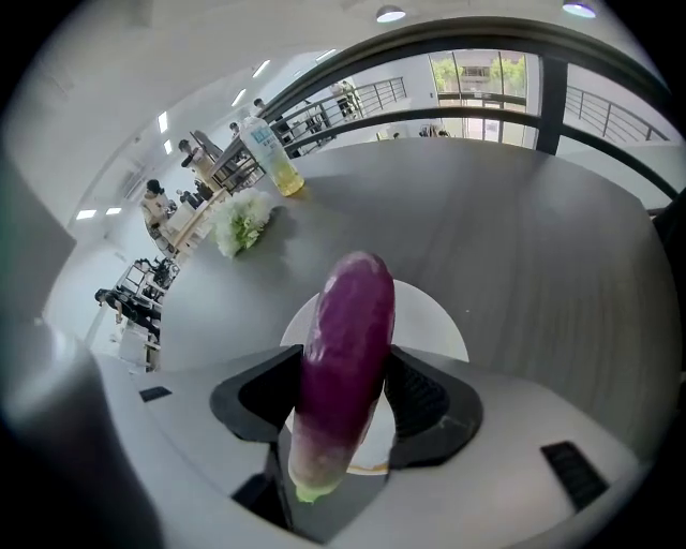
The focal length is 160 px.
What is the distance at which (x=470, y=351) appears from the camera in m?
0.10

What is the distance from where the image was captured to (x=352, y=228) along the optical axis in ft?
0.69

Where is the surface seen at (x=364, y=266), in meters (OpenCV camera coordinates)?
(0.013, -0.002, 0.096)

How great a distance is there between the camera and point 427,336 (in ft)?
0.36

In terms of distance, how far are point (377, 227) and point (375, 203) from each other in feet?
0.17

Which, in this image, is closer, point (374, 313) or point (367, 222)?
point (374, 313)

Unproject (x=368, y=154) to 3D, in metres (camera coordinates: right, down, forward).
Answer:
(0.057, -0.258, 0.320)

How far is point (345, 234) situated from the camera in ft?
0.69

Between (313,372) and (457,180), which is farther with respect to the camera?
(457,180)

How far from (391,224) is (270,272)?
0.602 feet

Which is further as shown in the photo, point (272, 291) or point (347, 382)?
point (272, 291)

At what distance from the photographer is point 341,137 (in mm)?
3014

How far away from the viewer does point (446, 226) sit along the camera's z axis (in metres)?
0.16

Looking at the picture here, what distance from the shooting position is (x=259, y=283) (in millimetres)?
229

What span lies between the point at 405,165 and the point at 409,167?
0.01 m

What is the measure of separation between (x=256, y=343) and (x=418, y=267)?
204mm

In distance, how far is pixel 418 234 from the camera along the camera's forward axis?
16.8 cm

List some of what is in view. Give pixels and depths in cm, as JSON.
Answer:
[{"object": "glossy purple eggplant", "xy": [348, 311], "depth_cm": 8.6}, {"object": "round plate", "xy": [434, 323], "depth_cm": 11.1}]
